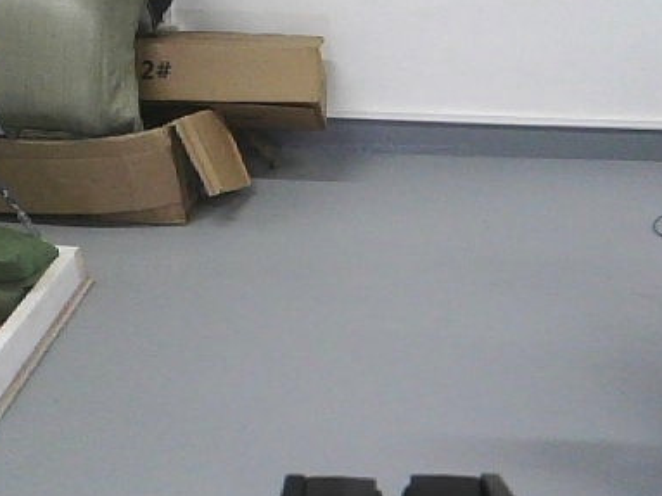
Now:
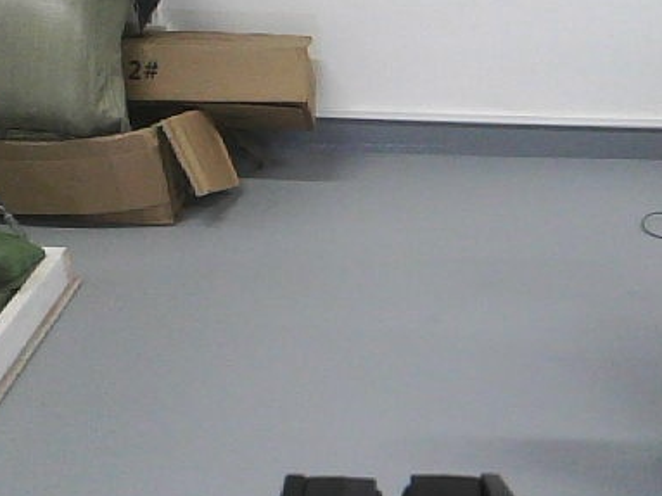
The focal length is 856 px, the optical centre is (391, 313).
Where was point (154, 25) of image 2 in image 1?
[167, 25]
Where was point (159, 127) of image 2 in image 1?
[172, 126]
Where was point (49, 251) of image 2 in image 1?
[62, 250]
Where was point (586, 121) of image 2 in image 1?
[598, 123]
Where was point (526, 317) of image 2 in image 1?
[537, 318]
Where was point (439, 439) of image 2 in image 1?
[450, 440]
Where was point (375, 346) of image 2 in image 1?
[386, 346]
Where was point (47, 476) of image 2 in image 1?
[59, 473]
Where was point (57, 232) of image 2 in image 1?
[71, 231]
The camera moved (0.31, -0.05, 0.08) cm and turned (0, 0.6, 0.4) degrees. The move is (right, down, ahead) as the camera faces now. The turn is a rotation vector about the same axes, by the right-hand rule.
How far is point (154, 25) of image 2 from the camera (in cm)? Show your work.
Same point in image 1: (167, 25)
Lens distortion: small
With the camera's turn undone = (167, 25) rotated by (0, -0.6, -0.4) degrees = (155, 26)
Shift in x = 155 - 154 = 1 px, too small to triangulate
Depth by eye ~ 247.6 cm
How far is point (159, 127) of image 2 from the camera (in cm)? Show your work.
Same point in image 1: (172, 126)
Lens distortion: small
With the camera's turn undone = (172, 126) rotated by (0, -0.6, -0.4) degrees = (161, 127)
Shift in x = 161 - 159 = 2 px, too small to triangulate
Depth by eye ~ 209.2 cm
